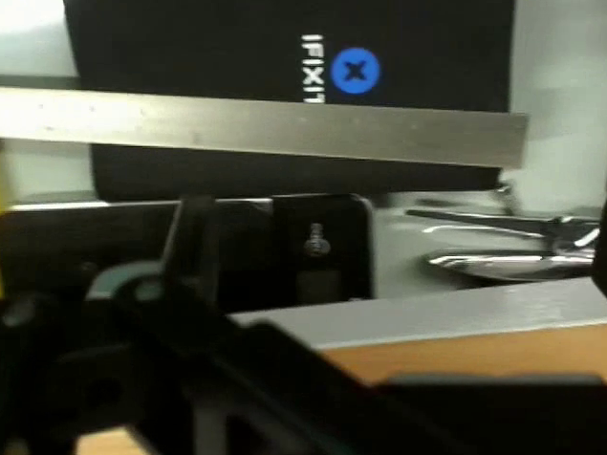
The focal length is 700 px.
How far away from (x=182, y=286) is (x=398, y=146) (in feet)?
0.722

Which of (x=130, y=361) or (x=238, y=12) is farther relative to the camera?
(x=238, y=12)

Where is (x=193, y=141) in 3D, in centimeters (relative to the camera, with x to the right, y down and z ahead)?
(-5.2, -4.1, 32.8)

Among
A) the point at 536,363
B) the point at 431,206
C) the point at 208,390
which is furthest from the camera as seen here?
the point at 431,206

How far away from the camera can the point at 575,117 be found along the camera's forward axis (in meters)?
0.334

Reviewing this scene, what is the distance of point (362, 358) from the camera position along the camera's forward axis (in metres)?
0.279

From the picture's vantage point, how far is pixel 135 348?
4.34 inches

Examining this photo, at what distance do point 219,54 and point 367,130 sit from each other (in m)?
0.076

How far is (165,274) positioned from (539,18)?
25.7cm

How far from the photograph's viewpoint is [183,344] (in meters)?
0.098

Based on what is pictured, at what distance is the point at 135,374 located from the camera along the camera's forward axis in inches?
4.51

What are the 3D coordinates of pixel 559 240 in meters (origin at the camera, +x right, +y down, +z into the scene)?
(0.126, 0.006, 0.349)

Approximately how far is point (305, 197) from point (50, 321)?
0.770ft

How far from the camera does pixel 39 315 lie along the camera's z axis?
10.5cm

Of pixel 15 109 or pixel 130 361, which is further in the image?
pixel 15 109

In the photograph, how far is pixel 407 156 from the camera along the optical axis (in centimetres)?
32.3

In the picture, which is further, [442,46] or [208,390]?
[442,46]

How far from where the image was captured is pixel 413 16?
296mm

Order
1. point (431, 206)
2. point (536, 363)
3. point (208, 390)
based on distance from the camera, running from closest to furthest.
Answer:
point (208, 390) → point (536, 363) → point (431, 206)

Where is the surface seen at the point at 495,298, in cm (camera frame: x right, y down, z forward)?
(8.2, 3.0, 30.6)

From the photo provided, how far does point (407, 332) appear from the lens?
11.44 inches

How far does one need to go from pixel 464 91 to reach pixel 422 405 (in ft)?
0.793

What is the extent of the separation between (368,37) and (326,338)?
13.0cm
